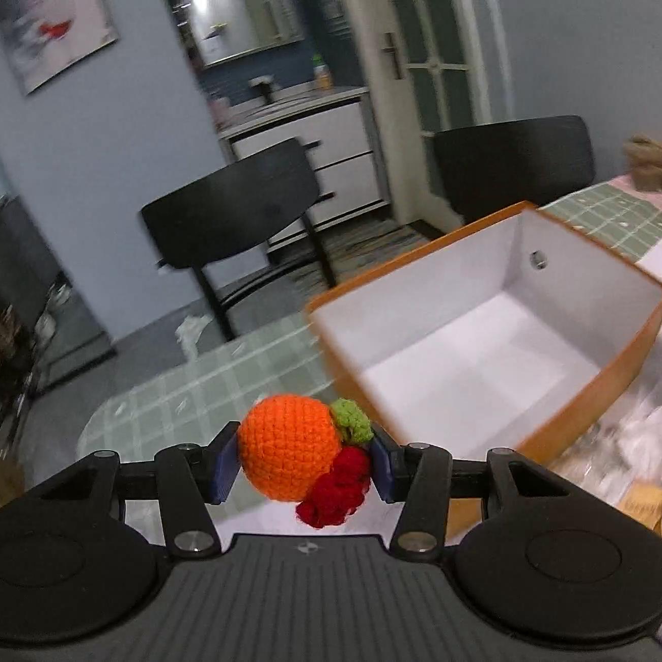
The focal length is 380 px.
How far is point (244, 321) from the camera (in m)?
1.830
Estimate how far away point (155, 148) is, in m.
1.405
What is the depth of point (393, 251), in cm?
190.9
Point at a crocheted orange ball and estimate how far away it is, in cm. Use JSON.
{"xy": [289, 440], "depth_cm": 12.4}
